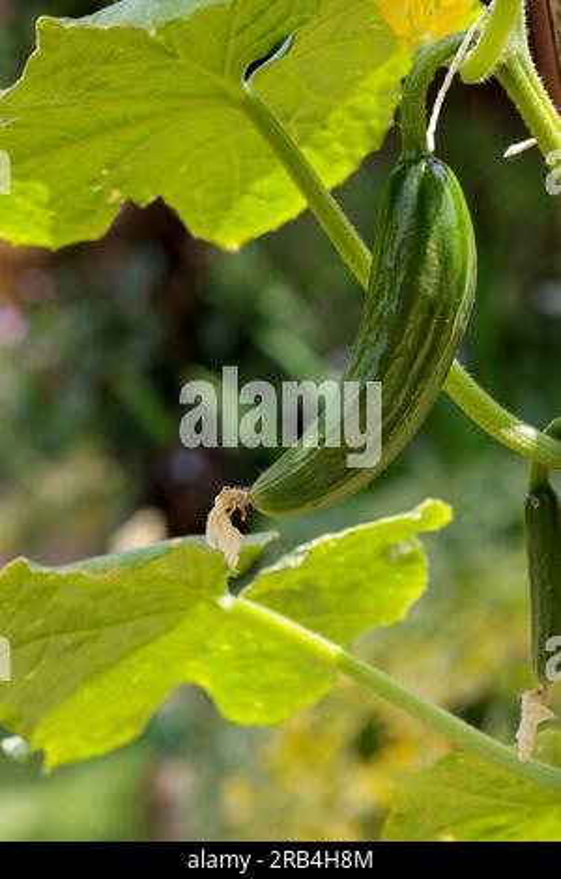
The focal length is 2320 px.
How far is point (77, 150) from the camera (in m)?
0.888
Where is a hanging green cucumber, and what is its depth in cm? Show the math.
Position in the image: (393, 318)
Endpoints: (330, 505), (457, 38)
Span in pixels = √((457 - 330)² + (505 - 38)²) = 484 px
Physical span ≈ 14.5 cm
Depth = focal length · physical span / span in pixels = 2320 · 14.5 / 484 = 69.5 cm
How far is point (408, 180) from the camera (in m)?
0.704
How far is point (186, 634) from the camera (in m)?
0.966
